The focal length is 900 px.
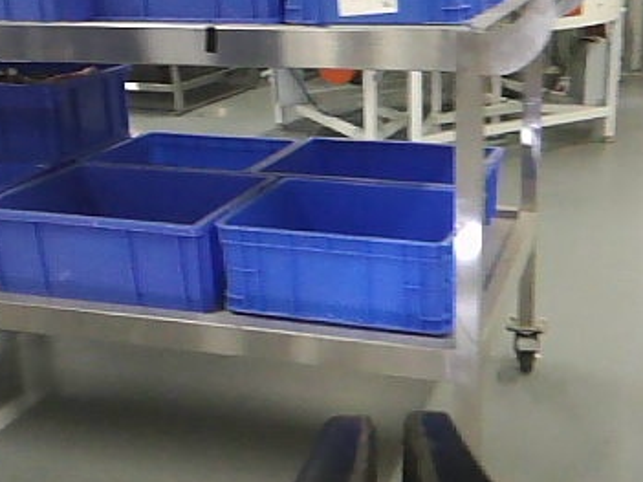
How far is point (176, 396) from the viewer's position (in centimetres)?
210.1

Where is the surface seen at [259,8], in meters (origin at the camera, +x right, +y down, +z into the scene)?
(-0.102, -0.386, 1.518)

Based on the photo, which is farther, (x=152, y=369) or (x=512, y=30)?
(x=152, y=369)

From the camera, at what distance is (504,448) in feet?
5.858

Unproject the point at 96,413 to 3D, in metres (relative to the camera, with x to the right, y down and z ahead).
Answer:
(-0.498, 0.383, 2.049)

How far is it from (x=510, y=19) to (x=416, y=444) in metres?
1.337

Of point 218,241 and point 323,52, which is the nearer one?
point 323,52

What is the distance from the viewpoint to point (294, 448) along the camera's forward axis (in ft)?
6.131

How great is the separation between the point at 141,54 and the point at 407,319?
584mm

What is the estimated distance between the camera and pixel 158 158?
220.8 centimetres

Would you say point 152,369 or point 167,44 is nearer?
point 167,44

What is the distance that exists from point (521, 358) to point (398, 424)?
1.176ft

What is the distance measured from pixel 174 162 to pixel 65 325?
0.663 m

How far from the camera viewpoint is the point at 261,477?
177.8 centimetres

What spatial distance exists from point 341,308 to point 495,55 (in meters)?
0.508

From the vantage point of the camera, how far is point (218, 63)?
1.372m

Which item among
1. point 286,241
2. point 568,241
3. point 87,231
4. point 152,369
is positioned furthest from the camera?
point 568,241

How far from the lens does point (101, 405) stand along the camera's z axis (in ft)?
6.806

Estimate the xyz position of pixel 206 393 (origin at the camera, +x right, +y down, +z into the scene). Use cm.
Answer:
(-26.5, 35.0, 210.3)

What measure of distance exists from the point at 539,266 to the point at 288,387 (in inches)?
37.63

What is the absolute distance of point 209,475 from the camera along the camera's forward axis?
70.69 inches

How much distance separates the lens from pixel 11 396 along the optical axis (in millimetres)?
2141

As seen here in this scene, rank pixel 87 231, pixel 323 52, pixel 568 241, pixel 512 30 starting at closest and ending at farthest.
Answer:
pixel 512 30, pixel 323 52, pixel 87 231, pixel 568 241
